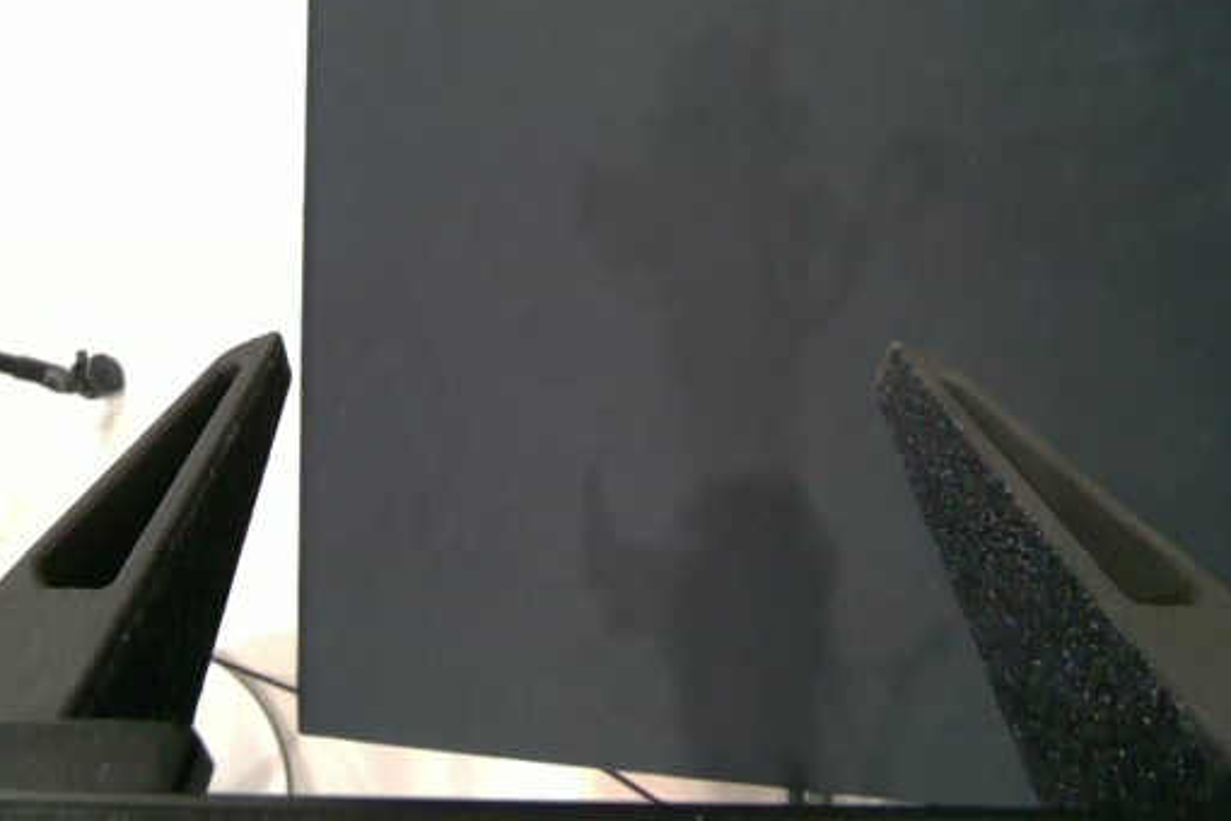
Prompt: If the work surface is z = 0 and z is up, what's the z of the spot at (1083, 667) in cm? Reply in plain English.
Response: Relative to the work surface, the height of the spot at (1083, 667) is 34.6 centimetres.

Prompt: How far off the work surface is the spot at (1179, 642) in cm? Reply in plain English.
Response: Relative to the work surface, the height of the spot at (1179, 642) is 35.1 centimetres.

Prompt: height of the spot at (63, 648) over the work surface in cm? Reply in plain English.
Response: Measured up from the work surface, the spot at (63, 648) is at 38.0 centimetres.

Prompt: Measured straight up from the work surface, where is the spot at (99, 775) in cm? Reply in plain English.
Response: The spot at (99, 775) is 38.5 centimetres above the work surface.

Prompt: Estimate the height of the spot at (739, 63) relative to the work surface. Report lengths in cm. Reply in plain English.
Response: Relative to the work surface, the height of the spot at (739, 63) is 0.0 centimetres.

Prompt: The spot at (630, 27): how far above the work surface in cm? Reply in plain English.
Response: Relative to the work surface, the height of the spot at (630, 27) is 0.0 centimetres.

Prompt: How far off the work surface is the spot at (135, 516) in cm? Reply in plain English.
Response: Measured up from the work surface, the spot at (135, 516) is at 36.4 centimetres.

